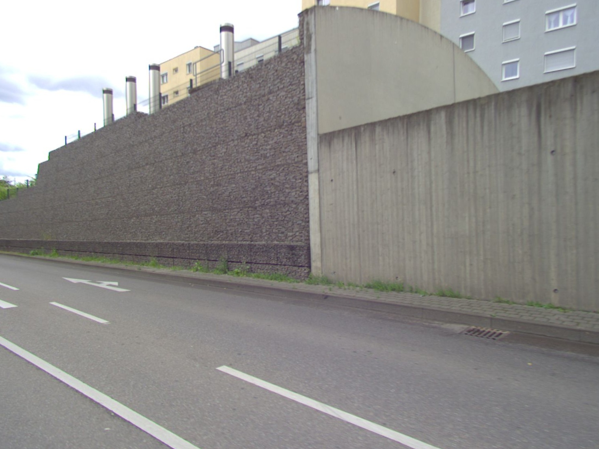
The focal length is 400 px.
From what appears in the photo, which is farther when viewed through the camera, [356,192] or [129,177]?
[129,177]

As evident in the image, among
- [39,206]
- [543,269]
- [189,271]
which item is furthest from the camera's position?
[39,206]

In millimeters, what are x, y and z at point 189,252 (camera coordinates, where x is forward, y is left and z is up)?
(12510, 3471, -870)

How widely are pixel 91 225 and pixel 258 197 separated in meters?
12.1

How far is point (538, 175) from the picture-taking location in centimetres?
619

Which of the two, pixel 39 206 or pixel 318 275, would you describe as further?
pixel 39 206

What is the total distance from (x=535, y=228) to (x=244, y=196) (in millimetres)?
7128

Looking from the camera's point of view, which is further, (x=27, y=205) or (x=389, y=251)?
(x=27, y=205)

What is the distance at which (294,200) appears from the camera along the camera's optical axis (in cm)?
985

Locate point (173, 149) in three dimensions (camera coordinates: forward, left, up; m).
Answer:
(14.26, 4.53, 2.60)

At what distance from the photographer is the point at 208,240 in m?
12.2

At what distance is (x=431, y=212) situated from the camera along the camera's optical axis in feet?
24.0

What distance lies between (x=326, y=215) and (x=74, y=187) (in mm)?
17361

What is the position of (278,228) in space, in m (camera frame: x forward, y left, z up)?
(10.21, 0.55, -0.09)

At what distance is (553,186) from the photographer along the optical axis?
19.9 feet

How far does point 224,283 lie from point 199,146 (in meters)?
5.27

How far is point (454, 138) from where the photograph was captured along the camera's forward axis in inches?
274

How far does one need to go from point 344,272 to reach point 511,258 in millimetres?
3190

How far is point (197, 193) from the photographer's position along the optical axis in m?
12.9

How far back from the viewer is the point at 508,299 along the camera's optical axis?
256 inches

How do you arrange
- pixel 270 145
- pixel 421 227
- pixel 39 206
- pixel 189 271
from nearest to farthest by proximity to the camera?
pixel 421 227
pixel 270 145
pixel 189 271
pixel 39 206

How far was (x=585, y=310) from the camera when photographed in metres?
5.80

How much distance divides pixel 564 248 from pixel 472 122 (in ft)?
7.67
